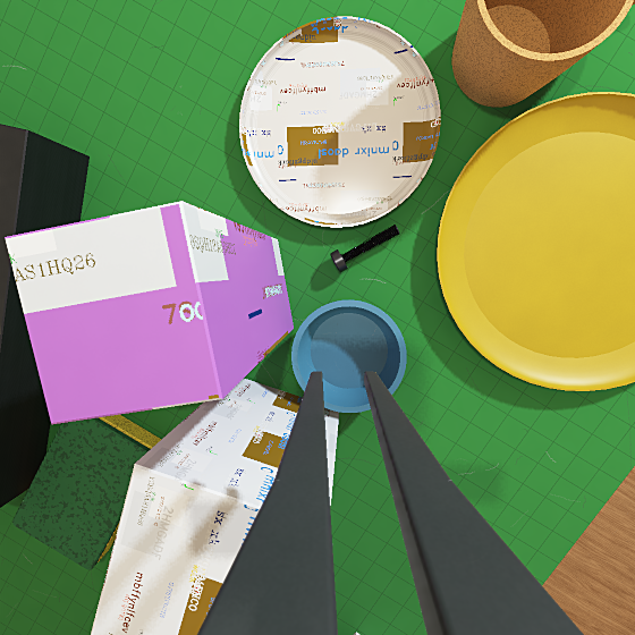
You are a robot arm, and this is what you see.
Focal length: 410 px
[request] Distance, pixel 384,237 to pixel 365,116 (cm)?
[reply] 8.2 cm.
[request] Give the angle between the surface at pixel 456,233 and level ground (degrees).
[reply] 21°.
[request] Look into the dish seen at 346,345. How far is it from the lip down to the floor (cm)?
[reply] 2.1 cm.
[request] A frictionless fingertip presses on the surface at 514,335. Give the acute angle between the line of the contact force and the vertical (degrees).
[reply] 1°.
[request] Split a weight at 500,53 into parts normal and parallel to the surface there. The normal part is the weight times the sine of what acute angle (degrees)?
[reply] 2°.
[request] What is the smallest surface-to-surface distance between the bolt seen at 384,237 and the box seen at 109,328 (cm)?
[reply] 3.5 cm.
